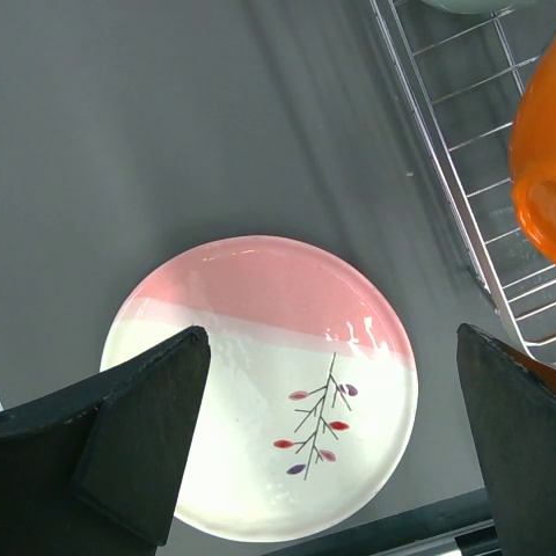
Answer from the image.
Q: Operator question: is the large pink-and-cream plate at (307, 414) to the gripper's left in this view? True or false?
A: True.
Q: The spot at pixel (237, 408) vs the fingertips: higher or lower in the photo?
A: Lower.
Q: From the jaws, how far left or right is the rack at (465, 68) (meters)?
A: Right: 0.084 m.
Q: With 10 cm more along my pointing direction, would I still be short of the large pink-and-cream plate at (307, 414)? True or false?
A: False.
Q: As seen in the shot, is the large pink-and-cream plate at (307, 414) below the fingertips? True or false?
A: True.
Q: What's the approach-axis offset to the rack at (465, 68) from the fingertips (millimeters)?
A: Approximately 206 mm.
